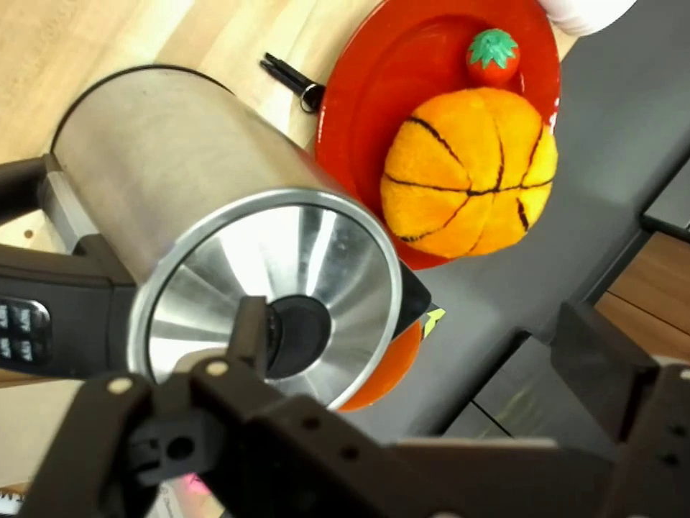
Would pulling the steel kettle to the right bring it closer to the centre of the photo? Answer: yes
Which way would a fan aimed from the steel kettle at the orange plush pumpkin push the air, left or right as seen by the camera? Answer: right
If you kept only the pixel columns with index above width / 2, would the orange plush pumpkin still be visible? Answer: yes
